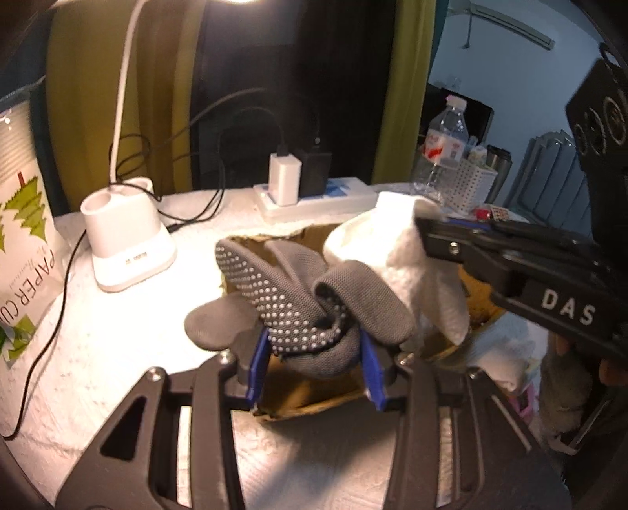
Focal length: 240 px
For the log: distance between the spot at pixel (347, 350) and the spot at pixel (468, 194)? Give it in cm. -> roughly 48.3 centimeters
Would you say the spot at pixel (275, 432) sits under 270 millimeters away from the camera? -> Yes
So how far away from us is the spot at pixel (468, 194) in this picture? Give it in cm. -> Looks like 41.7 centimeters.
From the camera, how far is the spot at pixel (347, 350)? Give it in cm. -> It's roughly 9.0 centimeters from the lens.
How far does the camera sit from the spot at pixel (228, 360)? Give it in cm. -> About 7.5 centimeters.
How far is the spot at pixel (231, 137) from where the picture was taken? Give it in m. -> Its depth is about 0.632 meters.
